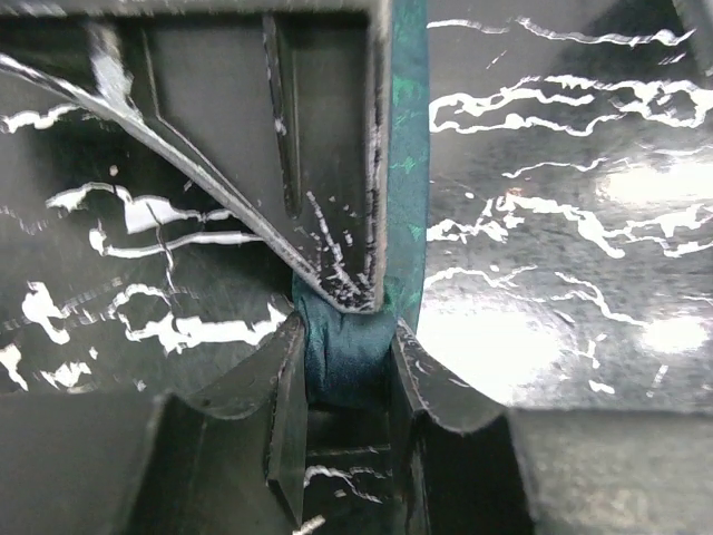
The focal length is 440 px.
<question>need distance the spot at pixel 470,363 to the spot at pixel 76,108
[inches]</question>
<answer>7.2 inches</answer>
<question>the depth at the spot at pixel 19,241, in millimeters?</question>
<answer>156 millimeters</answer>
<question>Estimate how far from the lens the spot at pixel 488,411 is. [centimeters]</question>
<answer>7.5 centimeters</answer>
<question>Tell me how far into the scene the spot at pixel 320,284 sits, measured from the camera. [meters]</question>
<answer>0.119 meters</answer>
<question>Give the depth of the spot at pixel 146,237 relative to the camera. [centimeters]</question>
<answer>16.0 centimeters</answer>
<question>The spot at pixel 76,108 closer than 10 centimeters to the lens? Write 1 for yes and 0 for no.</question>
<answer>0</answer>
